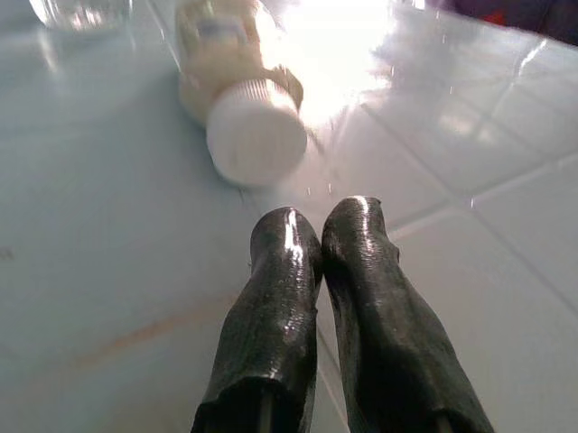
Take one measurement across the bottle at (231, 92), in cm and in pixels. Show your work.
True size ≈ 5.1 cm
Opposite edges: (180, 97), (301, 87)
Size in pixels = √((301 − 180)² + (97 − 87)²) = 121 px
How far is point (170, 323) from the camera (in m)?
0.101
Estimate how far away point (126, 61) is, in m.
0.215
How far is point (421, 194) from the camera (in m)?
0.175
